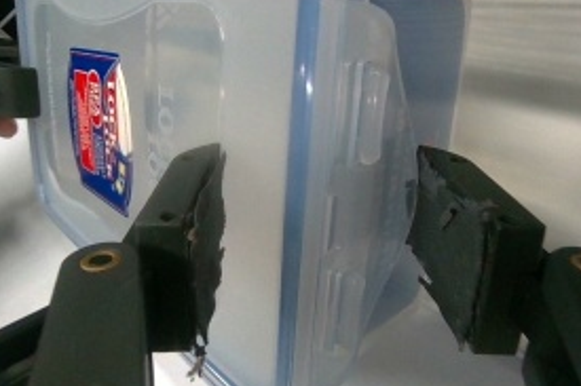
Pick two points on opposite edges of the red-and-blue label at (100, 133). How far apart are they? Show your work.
True size ≈ 6.4 cm
Endpoints: (96, 52), (104, 199)
Apparent size = √((104 - 96)² + (199 - 52)²) = 147 px
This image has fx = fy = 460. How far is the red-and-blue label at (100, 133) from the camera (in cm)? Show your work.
Distance from the camera = focal length · true size / apparent size = 460 · 6.4 / 147 = 20.0 cm
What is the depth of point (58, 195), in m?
0.241
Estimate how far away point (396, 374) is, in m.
0.155
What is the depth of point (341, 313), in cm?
9.9
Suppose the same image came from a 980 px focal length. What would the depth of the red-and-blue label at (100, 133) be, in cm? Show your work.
Distance from the camera = focal length · true size / apparent size = 980 · 6.4 / 147 = 42.7 cm
